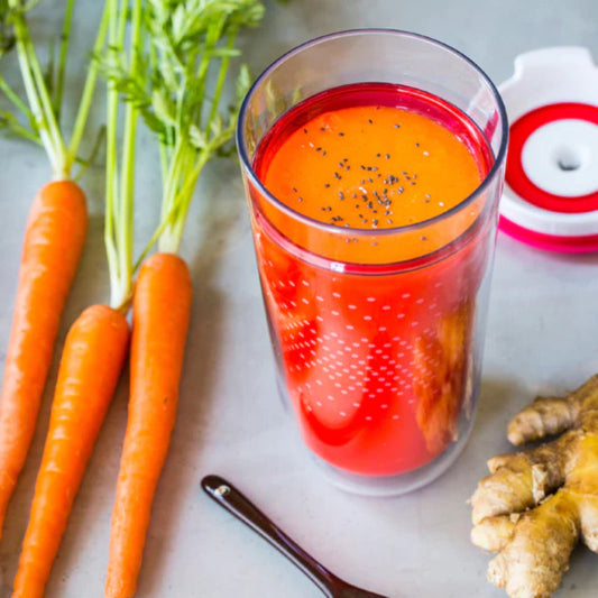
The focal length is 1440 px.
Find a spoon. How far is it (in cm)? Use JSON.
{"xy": [281, 539], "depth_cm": 53.0}
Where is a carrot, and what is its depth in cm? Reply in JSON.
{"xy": [164, 274], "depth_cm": 57.9}
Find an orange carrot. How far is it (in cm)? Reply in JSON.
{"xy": [71, 435], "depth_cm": 55.2}
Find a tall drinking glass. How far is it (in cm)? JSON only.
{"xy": [375, 245], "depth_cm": 43.2}
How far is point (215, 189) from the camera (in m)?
0.627
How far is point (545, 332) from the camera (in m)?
0.579
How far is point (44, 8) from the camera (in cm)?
69.1
